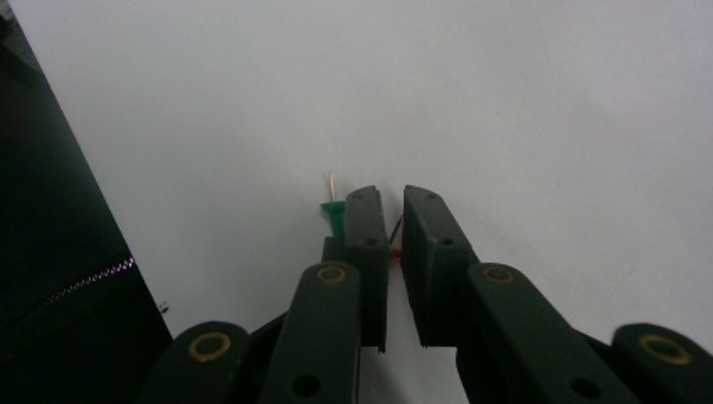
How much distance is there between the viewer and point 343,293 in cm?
6.7

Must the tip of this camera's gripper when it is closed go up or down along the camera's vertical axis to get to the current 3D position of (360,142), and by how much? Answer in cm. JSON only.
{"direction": "up", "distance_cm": 2.6}

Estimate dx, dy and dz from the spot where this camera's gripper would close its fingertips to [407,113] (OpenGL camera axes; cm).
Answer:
(0.8, 3.5, -0.8)

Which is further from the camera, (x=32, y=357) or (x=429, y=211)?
(x=32, y=357)

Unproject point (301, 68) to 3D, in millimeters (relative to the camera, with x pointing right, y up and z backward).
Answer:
(-19, 46, -126)

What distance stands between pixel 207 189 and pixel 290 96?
0.137 feet

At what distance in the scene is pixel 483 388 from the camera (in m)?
0.065

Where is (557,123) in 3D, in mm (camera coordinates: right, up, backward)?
(64, 25, -116)

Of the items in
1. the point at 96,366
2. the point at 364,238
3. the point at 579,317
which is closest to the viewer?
the point at 364,238

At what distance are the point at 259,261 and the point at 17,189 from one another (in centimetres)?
12.0

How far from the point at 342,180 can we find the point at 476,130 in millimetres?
46

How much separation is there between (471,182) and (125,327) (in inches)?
5.53

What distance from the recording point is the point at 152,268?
0.392ft

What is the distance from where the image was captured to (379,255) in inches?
3.02

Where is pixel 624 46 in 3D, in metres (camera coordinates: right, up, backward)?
(0.088, 0.051, -0.119)

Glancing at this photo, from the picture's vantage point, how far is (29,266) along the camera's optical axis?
147 mm

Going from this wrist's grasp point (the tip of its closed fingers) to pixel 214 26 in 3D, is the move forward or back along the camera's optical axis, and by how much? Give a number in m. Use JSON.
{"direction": "forward", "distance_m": 0.019}

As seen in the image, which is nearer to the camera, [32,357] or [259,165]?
[259,165]

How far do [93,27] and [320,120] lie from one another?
0.309 ft

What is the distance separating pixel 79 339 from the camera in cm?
14.2

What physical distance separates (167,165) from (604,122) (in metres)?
0.144

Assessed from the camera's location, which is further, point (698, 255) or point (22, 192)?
point (22, 192)

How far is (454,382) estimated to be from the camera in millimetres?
95

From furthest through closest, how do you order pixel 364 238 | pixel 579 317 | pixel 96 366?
pixel 96 366, pixel 579 317, pixel 364 238

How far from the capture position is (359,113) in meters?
0.122

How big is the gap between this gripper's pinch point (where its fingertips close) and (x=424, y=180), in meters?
0.019

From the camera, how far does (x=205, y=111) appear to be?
0.126 meters
